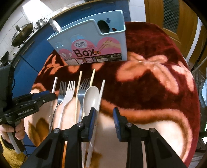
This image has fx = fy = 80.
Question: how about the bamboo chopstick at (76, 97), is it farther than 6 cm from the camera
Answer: Yes.

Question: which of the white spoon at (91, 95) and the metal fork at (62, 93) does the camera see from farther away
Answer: metal fork

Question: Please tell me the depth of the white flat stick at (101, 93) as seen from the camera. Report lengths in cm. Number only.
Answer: 14.3

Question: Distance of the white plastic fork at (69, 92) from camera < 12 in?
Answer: Yes.

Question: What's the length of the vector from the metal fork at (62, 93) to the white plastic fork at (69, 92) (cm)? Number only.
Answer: 2.4

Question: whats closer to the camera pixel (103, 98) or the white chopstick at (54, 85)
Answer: pixel (103, 98)

